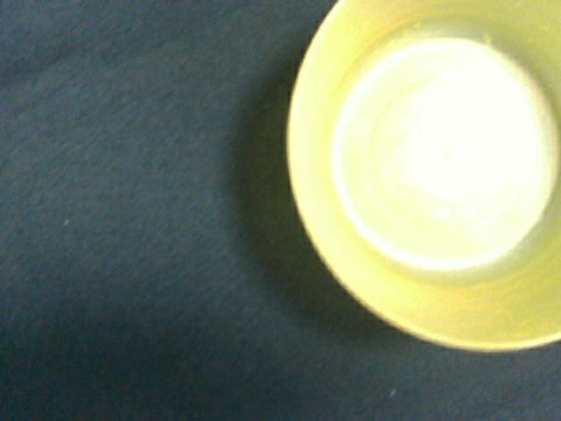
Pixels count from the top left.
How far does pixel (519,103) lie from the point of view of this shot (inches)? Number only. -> 7.9
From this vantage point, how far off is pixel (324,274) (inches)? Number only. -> 7.9
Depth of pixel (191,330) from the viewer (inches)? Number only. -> 7.9
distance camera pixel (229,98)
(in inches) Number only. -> 7.9
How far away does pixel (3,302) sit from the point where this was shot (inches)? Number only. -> 7.9
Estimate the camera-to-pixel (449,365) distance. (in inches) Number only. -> 7.9
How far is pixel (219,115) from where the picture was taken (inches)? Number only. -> 7.9
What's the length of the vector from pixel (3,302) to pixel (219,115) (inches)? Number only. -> 4.2
